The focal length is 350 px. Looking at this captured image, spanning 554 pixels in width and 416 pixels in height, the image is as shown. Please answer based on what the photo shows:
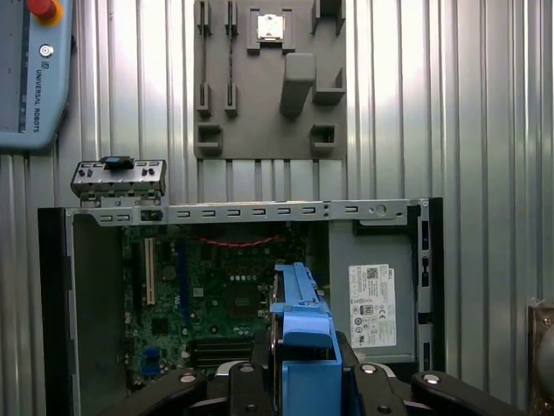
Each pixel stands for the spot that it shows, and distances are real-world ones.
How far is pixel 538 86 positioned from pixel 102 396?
0.681 meters

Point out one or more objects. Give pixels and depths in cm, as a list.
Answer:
- grey box (373, 294): 31.9 cm
- grey fixture tray (267, 76): 46.5 cm
- small chip (271, 25): 45.5 cm
- small metal bracket (119, 179): 33.8 cm
- teach pendant (33, 76): 43.3 cm
- disk (303, 347): 12.4 cm

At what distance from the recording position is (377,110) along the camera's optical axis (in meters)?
0.477

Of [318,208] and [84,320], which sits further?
[84,320]

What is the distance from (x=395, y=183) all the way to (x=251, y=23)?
290 millimetres

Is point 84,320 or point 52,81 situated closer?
point 84,320

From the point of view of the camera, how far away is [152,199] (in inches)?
13.69

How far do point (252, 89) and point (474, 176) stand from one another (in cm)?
33.1

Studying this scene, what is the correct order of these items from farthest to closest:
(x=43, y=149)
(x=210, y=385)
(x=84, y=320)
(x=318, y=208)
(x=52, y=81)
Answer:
(x=43, y=149) > (x=52, y=81) > (x=84, y=320) > (x=318, y=208) > (x=210, y=385)

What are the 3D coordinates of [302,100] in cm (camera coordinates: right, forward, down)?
(3.0, 40.9, -12.7)

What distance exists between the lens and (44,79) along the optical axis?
43.3cm

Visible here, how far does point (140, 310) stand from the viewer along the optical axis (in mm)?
454

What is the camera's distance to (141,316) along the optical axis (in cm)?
45.5

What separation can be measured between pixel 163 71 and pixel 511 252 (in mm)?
545

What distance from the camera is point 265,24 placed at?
45.4 centimetres

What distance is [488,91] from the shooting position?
1.577ft

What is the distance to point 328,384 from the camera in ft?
0.382

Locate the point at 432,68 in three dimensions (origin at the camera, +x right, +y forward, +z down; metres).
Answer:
(0.217, 0.479, -0.194)
